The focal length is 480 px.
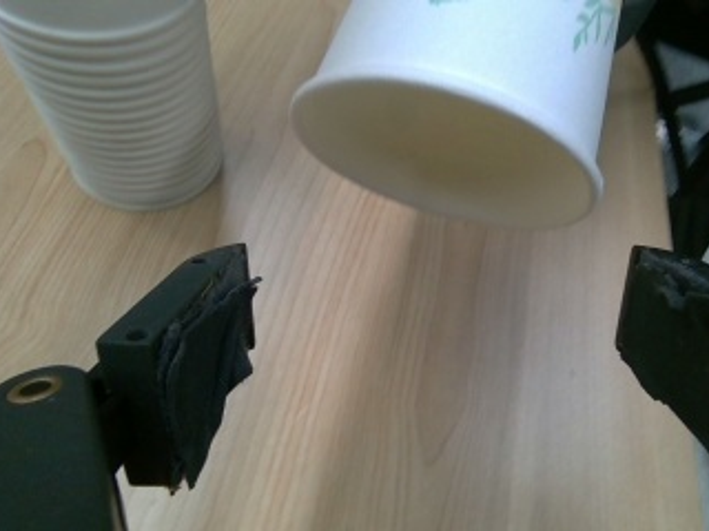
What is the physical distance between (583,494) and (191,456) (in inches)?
7.53

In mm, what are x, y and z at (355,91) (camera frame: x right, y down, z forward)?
(0, -31, 85)

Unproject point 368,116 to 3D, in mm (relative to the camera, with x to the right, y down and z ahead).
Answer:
(3, -29, 94)

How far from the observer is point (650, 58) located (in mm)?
372

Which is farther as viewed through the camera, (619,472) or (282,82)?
(282,82)

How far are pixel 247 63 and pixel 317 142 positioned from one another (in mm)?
222

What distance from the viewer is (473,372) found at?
22.2 centimetres

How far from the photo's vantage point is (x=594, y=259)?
0.265 metres

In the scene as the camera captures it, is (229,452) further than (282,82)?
No

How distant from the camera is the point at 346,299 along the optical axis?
231 mm

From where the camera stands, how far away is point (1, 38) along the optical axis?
0.170m

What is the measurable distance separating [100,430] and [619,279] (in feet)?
0.885

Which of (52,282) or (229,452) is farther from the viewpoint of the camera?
(52,282)

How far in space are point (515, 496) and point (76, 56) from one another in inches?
9.17

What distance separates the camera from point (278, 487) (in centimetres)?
18.8

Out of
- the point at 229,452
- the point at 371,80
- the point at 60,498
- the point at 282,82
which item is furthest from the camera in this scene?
the point at 282,82

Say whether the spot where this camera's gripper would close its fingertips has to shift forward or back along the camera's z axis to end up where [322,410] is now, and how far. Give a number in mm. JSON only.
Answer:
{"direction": "forward", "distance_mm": 94}

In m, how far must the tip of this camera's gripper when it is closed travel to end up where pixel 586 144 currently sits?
0.044

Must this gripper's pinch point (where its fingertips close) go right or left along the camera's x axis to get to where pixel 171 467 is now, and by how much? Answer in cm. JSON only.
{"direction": "left", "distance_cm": 4.4}

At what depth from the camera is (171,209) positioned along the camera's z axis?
0.792 feet

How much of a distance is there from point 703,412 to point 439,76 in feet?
0.211

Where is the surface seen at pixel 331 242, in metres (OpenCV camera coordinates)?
(-0.011, -0.012, 0.245)

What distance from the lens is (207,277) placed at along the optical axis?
0.082 m

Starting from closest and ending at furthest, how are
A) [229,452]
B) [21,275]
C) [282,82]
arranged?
[229,452]
[21,275]
[282,82]

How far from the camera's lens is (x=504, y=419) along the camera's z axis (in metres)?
0.213

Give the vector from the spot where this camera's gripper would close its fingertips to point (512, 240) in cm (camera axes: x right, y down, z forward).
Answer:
(7.1, -1.6, 15.2)

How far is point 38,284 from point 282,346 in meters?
0.107
